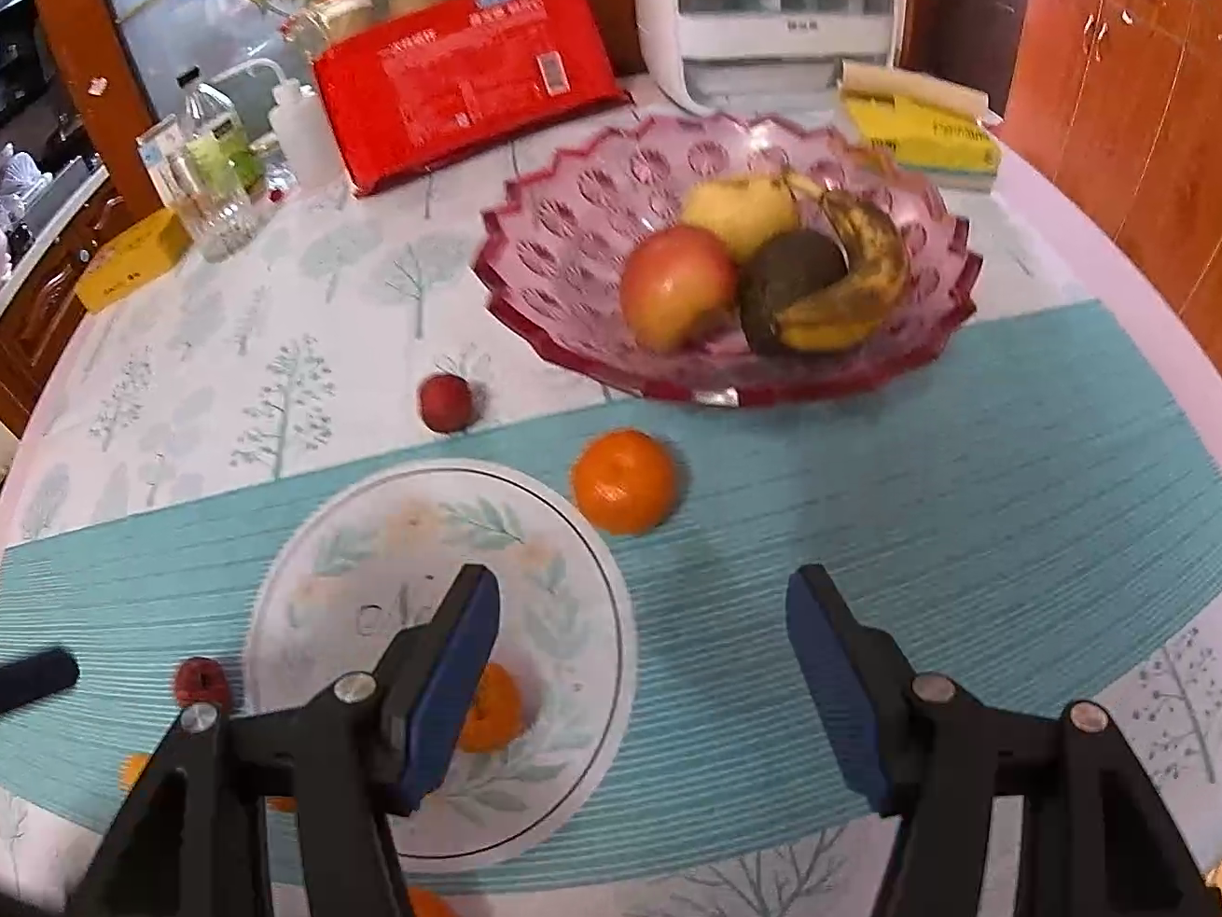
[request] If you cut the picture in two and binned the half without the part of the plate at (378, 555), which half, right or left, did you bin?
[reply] Right
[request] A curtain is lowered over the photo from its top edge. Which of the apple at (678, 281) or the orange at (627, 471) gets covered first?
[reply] The apple
